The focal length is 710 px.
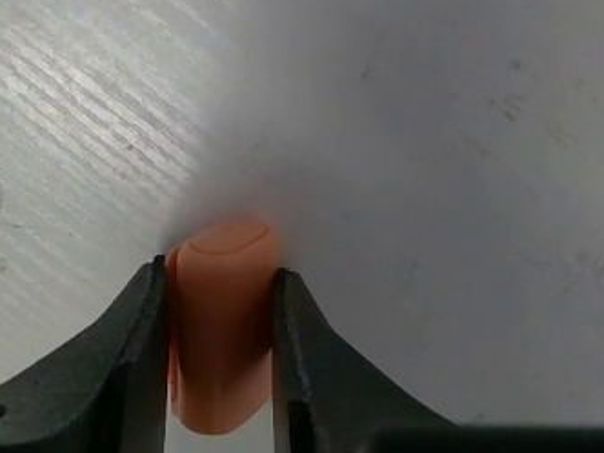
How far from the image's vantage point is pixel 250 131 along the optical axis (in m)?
0.142

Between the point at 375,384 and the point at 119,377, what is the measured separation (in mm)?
31

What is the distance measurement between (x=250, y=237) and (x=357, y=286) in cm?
2.8

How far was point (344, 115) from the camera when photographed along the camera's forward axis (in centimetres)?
14.0

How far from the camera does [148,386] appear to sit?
84 millimetres

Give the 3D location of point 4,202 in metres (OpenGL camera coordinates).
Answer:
(-0.064, 0.005, -0.149)

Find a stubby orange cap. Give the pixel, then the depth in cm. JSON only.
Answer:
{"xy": [222, 339], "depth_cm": 10.2}

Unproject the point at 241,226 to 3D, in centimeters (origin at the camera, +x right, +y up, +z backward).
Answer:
(-1.3, 0.0, -14.5)

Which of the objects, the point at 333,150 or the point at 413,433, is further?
the point at 333,150

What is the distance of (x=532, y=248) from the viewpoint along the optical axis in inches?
5.90

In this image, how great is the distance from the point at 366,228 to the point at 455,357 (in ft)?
0.121

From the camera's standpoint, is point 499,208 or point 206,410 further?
point 499,208

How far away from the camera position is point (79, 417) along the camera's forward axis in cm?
7.0

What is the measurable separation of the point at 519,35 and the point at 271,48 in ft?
0.151

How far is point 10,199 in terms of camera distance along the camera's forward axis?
0.148 metres

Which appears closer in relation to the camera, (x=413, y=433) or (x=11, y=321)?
(x=413, y=433)

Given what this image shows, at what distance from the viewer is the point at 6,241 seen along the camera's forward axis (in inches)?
5.99

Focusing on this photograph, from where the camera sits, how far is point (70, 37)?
0.135m
